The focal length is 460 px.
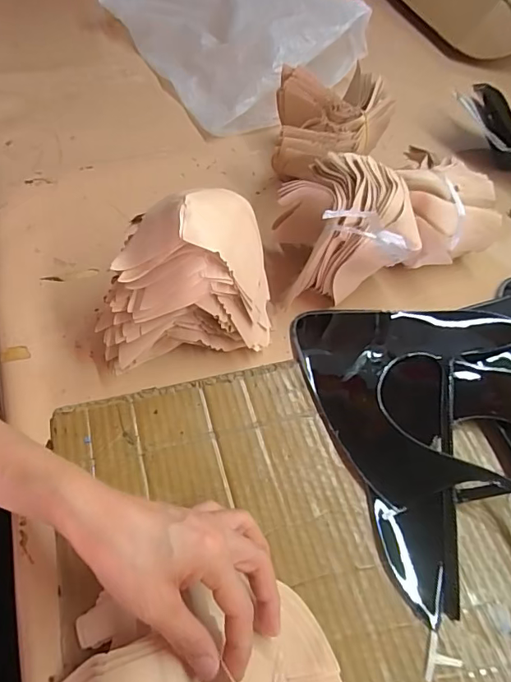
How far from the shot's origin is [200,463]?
37.8 cm

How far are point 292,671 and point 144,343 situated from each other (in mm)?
255

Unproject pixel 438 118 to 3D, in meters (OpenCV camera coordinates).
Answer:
(0.255, -0.327, 0.687)

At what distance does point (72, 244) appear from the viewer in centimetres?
48.2

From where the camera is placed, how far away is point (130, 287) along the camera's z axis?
14.12 inches

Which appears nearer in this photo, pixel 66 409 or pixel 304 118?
pixel 66 409

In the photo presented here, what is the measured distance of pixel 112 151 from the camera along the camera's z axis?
0.571 metres

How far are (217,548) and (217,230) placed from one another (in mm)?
224

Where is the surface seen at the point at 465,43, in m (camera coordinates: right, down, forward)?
(0.319, -0.472, 0.743)

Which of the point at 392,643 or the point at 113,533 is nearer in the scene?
the point at 113,533

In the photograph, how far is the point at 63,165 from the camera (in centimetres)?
54.0

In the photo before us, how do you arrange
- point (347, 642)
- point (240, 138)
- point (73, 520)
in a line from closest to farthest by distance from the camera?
point (73, 520) → point (347, 642) → point (240, 138)

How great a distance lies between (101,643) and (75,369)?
0.697 feet

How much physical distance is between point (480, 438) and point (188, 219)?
0.308m

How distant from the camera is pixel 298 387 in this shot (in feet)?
1.407

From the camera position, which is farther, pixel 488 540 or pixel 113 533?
pixel 488 540

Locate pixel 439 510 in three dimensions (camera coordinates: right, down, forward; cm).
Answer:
(13.4, 12.6, 37.6)

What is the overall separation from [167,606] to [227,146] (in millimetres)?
535

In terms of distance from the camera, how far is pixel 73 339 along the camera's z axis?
421mm

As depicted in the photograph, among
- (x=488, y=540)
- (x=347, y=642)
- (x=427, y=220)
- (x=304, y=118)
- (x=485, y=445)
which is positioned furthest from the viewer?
(x=304, y=118)

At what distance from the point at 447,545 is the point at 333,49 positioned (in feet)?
2.174

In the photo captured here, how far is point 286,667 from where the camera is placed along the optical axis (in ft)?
1.029

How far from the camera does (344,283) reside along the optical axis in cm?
45.7
